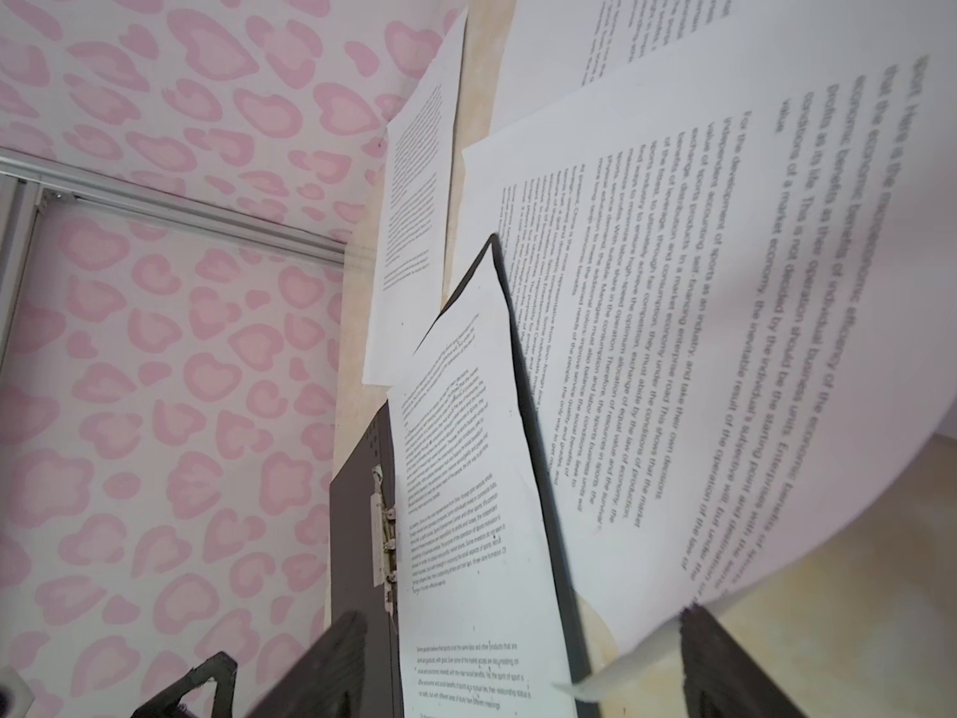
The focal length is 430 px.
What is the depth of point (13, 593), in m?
0.51
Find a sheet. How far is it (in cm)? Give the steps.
Position in the image: (405, 303)
Edges: (398, 377), (429, 65)
Size in pixels = √((429 − 398)² + (377 − 65)²) = 314 px
True size ≈ 29.0 cm
Depth = focal length × true size ÷ size in pixels = 430 × 29.0 ÷ 314 = 39.7 cm
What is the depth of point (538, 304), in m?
0.23
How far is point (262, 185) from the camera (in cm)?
63.1
